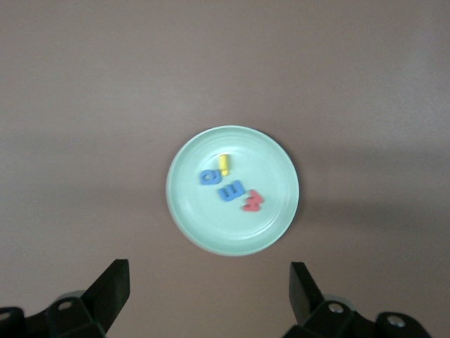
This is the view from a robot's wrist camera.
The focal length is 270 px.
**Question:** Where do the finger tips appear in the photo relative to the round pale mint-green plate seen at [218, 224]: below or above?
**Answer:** below

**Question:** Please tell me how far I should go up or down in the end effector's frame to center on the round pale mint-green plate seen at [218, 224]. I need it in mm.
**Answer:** 48 millimeters down

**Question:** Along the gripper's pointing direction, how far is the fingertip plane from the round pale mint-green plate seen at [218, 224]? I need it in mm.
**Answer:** about 277 millimeters

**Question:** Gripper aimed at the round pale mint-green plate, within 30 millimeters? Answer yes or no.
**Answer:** no

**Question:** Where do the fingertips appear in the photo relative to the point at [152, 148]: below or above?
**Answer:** below

